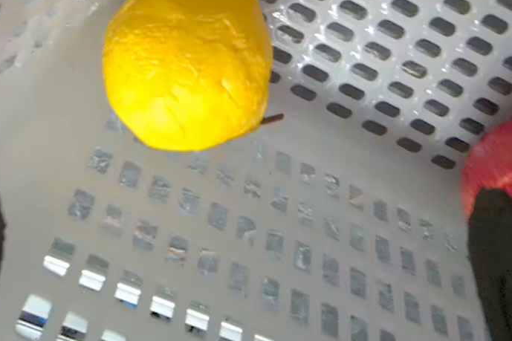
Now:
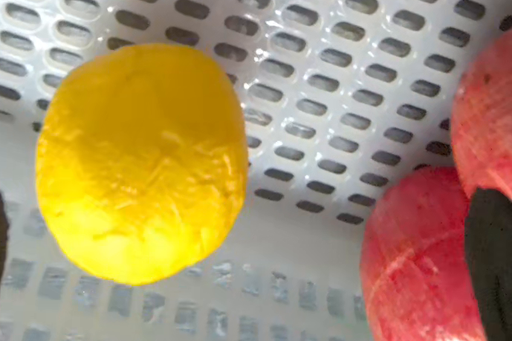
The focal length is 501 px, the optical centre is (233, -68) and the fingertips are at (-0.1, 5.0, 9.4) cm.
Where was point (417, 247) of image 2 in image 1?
out of view
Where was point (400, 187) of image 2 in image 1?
[499, 130]
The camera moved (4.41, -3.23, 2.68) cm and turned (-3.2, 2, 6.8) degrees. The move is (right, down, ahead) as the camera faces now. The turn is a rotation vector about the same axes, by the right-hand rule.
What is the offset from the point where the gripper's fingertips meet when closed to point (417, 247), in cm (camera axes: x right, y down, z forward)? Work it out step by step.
Same point in image 1: out of view, so can't triangulate
Depth ≈ 13.8 cm
Right of the camera ≈ 5.1 cm
Down from the camera ≈ 8.1 cm
Offset = (right, down, depth) - fingertips = (5.1, 8.1, 13.8) - (-0.1, 5.0, 9.4) = (5.2, 3.1, 4.4) cm
Between the fingers? no
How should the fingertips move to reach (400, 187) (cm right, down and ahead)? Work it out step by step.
Same point in image 1: (499, 130)
Lens distortion: small
Without the rotation = (499, 130) rotated by (3.2, -2, -6.8) degrees = (491, 65)
Parallax in y = 65 - 187 = -122 px
Pixels from centre = 65 - (-68) = 133 px
Depth = (focal length × move down - pixels from centre × move ahead) / parallax = (501 × (-3.23) - 133 × 2.68) / (-122) = (-1618.23 - 356.44) / (-122) = -1974.67 / (-122) = 16.2 cm
Right of the camera ≈ 5.4 cm
Down from the camera ≈ 7.7 cm
Offset = (right, down, depth) - fingertips = (5.4, 7.7, 16.2) - (-0.1, 5.0, 9.4) = (5.5, 2.7, 6.8) cm
Between the fingers? no
